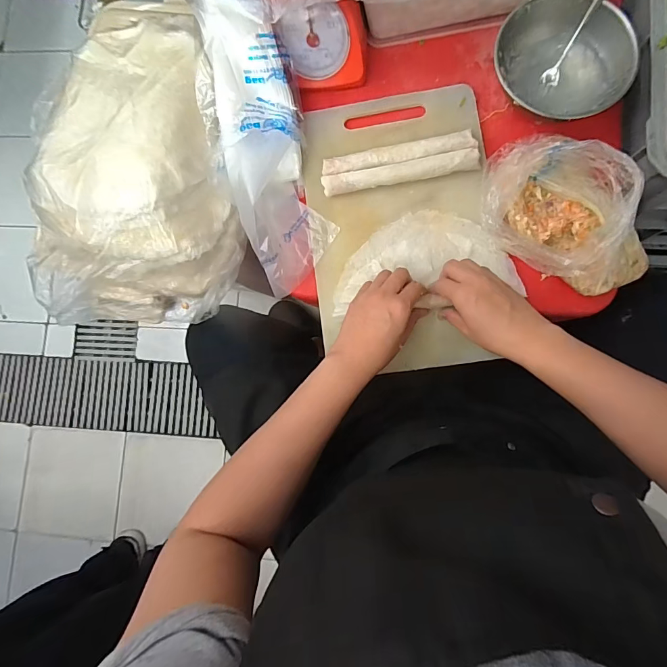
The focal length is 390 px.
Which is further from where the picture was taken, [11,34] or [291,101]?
[11,34]

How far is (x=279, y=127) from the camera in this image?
0.491m

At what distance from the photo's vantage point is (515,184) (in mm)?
444

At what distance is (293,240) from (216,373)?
0.228m

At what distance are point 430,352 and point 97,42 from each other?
2.063ft

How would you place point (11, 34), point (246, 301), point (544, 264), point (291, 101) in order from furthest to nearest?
1. point (11, 34)
2. point (246, 301)
3. point (291, 101)
4. point (544, 264)

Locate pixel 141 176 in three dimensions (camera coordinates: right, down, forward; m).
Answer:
(-0.244, -0.204, 0.505)

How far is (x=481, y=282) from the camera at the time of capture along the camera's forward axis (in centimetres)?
43.0

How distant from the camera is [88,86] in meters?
0.524

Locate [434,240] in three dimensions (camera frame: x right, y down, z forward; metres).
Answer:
(0.141, -0.130, 0.517)

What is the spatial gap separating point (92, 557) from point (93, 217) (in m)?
1.045

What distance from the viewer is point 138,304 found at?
23.63 inches

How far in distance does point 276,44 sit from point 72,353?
3.859 feet

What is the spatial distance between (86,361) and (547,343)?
1.340m

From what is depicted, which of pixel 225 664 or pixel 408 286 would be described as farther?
pixel 408 286

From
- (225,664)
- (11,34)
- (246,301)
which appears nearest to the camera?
(225,664)

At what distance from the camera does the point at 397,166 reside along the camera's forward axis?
19.85 inches

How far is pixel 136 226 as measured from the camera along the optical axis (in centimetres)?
52.7

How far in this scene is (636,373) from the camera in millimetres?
356

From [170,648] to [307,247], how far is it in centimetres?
42.8

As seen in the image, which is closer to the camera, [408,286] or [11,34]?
[408,286]

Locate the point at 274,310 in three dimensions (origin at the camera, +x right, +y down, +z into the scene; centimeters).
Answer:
(-16.0, -6.9, 110.2)

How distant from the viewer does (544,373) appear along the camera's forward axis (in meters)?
0.392
